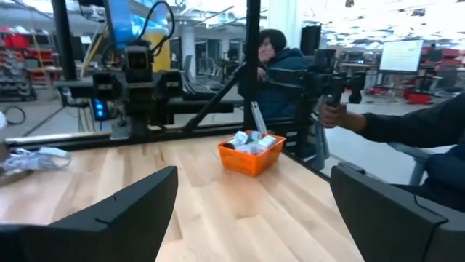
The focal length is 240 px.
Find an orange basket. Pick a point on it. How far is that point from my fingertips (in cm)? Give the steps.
Where the fingertips would meet: at (256, 174), depth ≈ 11.0 cm
Orange basket: at (248, 164), depth ≈ 51.2 cm
Ahead = object depth − fingertip depth = 51.2 − 11.0 = 40.2 cm
Right of the fingertips ≈ 1.9 cm
Down from the fingertips ≈ 4.8 cm
Distance = √(ahead² + right² + down²) = √(40.2² + 1.9² + 4.8²) = 40.5 cm
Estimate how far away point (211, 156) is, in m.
0.618
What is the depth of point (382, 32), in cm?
430.1
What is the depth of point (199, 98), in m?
1.040
